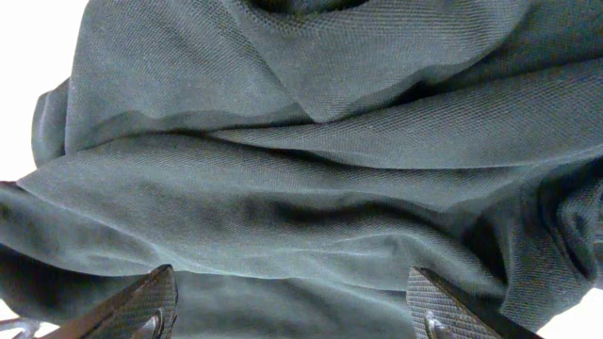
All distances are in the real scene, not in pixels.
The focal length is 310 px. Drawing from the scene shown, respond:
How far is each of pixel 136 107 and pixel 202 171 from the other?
0.043 meters

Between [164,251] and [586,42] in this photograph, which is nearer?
[586,42]

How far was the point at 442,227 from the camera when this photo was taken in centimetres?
13.2

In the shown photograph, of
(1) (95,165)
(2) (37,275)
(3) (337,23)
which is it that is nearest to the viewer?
(3) (337,23)

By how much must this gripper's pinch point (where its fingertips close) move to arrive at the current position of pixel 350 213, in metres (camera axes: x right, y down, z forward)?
(0.023, -0.015, 0.039)

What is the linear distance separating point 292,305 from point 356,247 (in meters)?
0.088

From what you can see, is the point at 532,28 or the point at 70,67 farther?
the point at 70,67

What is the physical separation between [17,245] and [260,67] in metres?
0.234

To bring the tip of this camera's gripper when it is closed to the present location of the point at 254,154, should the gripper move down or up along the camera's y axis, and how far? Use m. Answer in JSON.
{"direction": "up", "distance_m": 0.041}

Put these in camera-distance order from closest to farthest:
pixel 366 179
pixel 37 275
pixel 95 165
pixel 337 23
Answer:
pixel 337 23 < pixel 366 179 < pixel 95 165 < pixel 37 275

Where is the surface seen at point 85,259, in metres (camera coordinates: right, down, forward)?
(-0.141, 0.060, 0.200)

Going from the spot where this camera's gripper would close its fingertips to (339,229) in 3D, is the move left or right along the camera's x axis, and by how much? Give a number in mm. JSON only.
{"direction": "right", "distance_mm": 18}

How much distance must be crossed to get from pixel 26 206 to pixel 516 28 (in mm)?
286

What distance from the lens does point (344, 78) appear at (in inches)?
3.80

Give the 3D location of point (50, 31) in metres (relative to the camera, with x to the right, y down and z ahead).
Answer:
(-0.131, -0.072, 0.159)

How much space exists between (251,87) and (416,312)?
3.66 inches

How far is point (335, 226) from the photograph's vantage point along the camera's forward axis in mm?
134

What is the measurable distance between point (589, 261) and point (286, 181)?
0.117 metres

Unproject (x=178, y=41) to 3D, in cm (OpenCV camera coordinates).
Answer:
(-4.4, -4.6, 11.1)

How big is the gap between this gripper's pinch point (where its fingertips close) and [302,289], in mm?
126

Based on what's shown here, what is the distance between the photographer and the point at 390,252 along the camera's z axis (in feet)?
0.527

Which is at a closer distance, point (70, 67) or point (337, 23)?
point (337, 23)

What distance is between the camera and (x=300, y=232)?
0.451 feet

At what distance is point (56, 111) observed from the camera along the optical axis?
16.3 centimetres

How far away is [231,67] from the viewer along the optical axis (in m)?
0.111

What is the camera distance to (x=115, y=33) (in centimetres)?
11.9

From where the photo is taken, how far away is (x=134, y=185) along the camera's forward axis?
15.6cm
